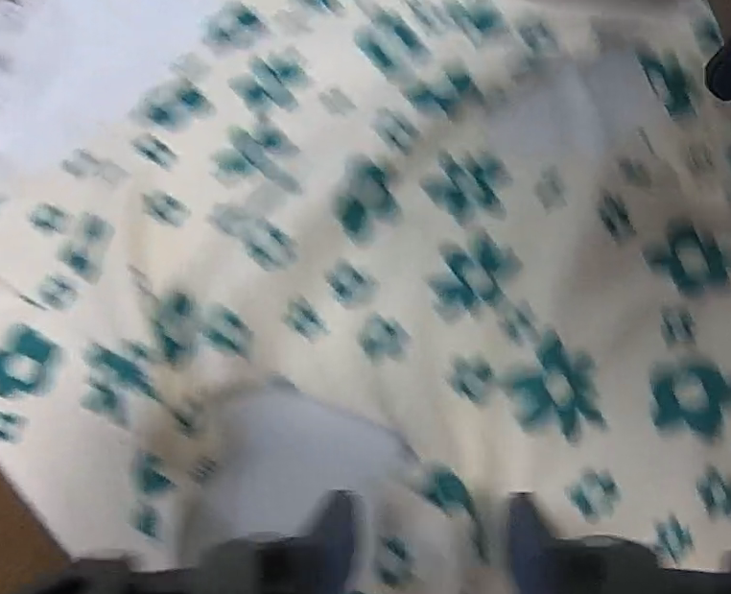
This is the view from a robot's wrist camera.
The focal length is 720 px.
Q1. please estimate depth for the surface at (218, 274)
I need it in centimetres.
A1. 23.9 centimetres.

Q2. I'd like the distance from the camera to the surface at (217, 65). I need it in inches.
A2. 12.3 inches.

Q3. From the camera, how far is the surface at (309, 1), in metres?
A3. 0.334 metres.

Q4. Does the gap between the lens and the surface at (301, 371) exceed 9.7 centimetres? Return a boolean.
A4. True

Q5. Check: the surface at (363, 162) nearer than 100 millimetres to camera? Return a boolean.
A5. False

